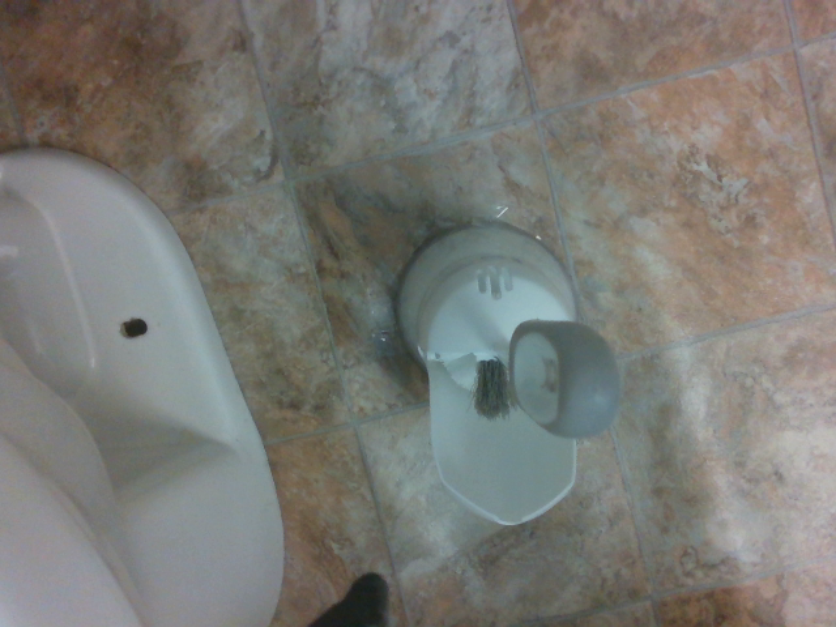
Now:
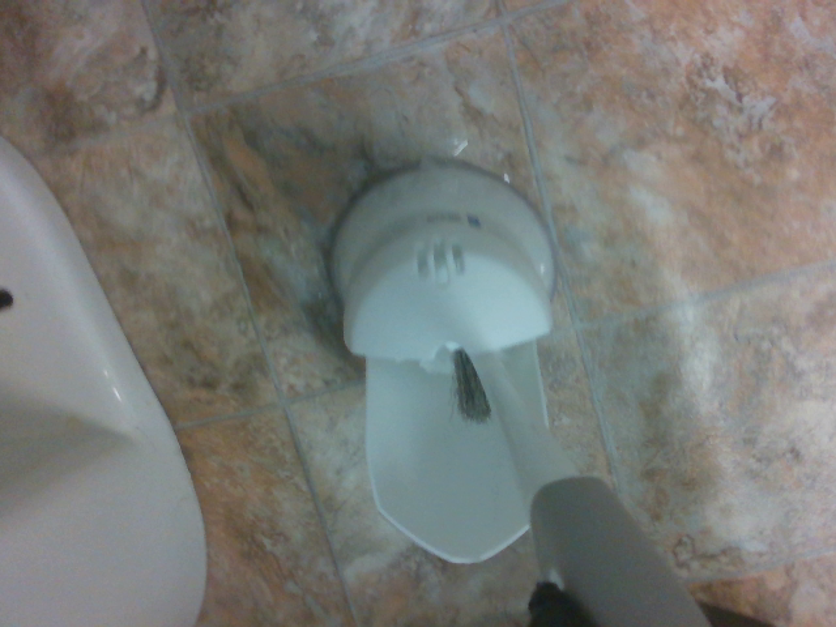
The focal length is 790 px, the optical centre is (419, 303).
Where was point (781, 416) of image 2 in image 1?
[766, 439]
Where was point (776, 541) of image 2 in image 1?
[767, 553]
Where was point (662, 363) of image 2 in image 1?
[666, 392]
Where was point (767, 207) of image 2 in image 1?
[746, 265]
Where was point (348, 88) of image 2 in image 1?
[416, 167]
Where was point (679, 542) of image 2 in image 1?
[685, 553]
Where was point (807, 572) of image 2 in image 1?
[795, 582]
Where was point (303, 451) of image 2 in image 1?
[366, 461]
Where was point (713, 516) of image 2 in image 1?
[713, 529]
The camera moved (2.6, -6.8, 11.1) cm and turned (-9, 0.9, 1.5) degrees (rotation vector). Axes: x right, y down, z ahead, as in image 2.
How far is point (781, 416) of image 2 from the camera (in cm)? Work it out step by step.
In image 1: (766, 439)
Lens distortion: small
Without the rotation = (766, 439) rotated by (9, -0.9, -1.5) degrees = (748, 304)
Disparity in y = 304 - 416 = -112 px
Pixels from centre = 304 - 303 = 1 px
Depth = (focal length × move down - pixels from centre × move ahead) / disparity = (790 × (-6.8) - 1 × 11.1) / (-112) = (-5372 - 11.1) / (-112) = -5383.1 / (-112) = 48.1 cm
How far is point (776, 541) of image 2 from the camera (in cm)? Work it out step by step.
In image 1: (767, 553)
Lens distortion: small
Without the rotation = (767, 553) rotated by (9, -0.9, -1.5) degrees = (745, 412)
Disparity in y = 412 - 541 = -129 px
Pixels from centre = 412 - 303 = 109 px
Depth = (focal length × move down - pixels from centre × move ahead) / disparity = (790 × (-6.8) - 109 × 11.1) / (-129) = (-5372 - 1209.9) / (-129) = -6581.9 / (-129) = 51.0 cm
